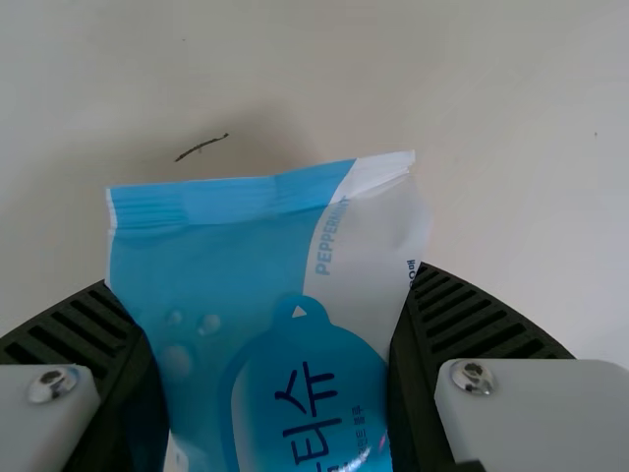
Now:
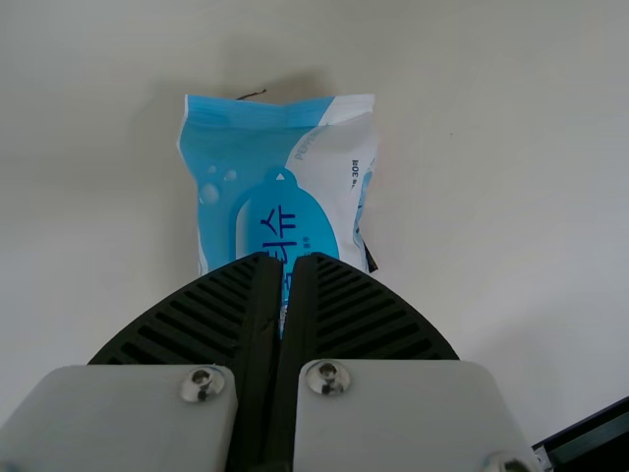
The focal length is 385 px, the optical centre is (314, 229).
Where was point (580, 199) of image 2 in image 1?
[598, 213]
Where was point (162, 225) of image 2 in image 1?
hidden
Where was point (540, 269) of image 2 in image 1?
[569, 299]
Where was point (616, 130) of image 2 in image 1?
[622, 133]
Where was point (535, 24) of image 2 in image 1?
[524, 27]
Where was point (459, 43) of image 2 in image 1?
[447, 56]
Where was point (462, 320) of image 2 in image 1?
hidden
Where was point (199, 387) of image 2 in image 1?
on the gripper
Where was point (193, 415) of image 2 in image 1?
on the gripper
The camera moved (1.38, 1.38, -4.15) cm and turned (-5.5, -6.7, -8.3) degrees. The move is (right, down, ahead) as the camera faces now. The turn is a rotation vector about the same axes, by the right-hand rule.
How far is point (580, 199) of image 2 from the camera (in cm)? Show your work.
Match in image 1: (598, 213)
Lens distortion: small
Without the rotation = (598, 213) rotated by (5.5, 6.7, 8.3) degrees = (678, 222)
Parallax in x = 678 - 580 = 98 px
Pixels from centre = 678 - 314 = 364 px
Depth = (focal length × move right - pixels from centre × move ahead) / parallax = (385 × 1.38 - 364 × (-4.15)) / 98 = (531.3 - (-1510.6)) / 98 = 2041.9 / 98 = 20.8 cm
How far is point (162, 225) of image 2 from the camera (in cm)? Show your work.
Match in image 1: hidden, so can't triangulate
Estimated depth ≈ 20.1 cm
